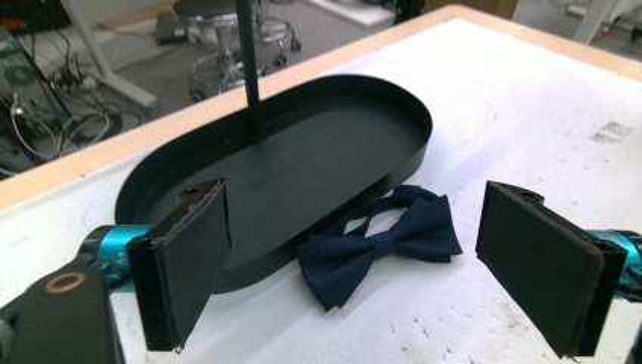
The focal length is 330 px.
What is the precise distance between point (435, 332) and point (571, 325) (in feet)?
0.53

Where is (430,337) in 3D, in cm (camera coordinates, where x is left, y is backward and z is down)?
(-7.0, -20.9, 9.9)

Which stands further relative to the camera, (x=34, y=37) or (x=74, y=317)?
(x=34, y=37)

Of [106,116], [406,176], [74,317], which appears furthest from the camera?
[106,116]

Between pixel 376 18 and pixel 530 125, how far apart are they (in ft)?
6.52

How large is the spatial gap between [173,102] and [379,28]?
132.8cm

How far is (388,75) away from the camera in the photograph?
431mm

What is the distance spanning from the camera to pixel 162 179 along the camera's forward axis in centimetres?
30.0

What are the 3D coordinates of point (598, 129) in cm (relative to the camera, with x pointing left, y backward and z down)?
(-30.0, -35.2, -5.6)

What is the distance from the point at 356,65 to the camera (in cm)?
44.7

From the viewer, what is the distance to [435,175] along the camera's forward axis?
307 mm

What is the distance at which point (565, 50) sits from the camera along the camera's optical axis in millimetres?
502

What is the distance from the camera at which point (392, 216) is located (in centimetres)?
27.5

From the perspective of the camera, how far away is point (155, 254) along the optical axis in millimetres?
64

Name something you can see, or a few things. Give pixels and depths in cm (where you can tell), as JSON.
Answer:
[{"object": "black oval tray", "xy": [409, 123], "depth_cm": 35.7}, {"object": "dark navy bow tie", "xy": [379, 244]}]

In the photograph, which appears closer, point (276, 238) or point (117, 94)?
point (276, 238)

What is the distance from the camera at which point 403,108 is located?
0.36 metres

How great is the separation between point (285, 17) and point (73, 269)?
2446 millimetres
